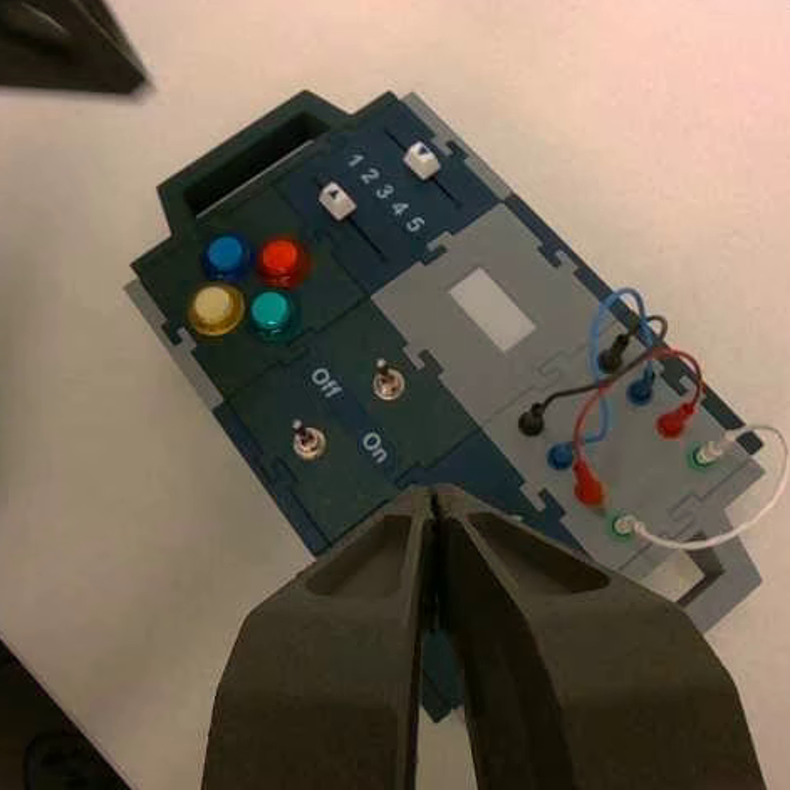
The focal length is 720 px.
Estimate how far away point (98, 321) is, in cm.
51.2
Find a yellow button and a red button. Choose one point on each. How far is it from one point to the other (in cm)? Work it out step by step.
Yellow button: at (217, 304), depth ≈ 40.3 cm
Red button: at (280, 254), depth ≈ 41.0 cm
Gap across the image ≈ 4.6 cm
Depth gap = 41.0 - 40.3 = 0.7 cm
Total distance = √(gap across the image² + depth gap²) = √(4.6² + 0.7²) = 4.7 cm
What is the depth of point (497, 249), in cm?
41.1
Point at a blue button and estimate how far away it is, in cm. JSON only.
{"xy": [227, 254], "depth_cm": 41.3}
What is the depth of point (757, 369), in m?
0.466
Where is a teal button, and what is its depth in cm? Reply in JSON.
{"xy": [270, 307], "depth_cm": 39.9}
